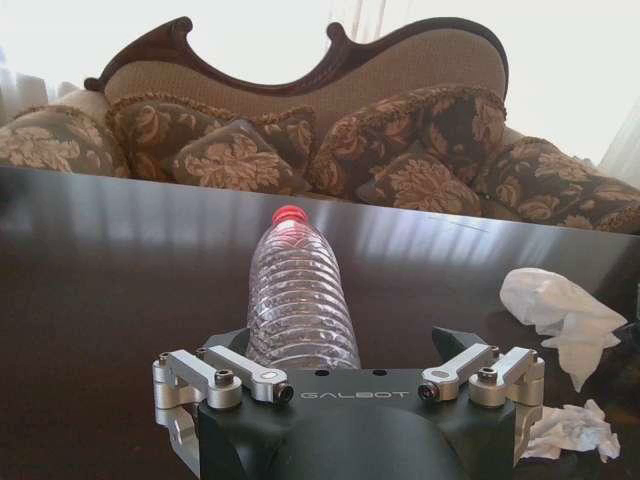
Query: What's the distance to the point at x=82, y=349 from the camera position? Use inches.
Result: 8.8 in
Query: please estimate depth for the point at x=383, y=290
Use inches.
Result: 14.2 in
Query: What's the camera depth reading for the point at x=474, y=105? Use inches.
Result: 56.5 in
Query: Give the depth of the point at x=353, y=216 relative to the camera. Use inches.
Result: 18.7 in
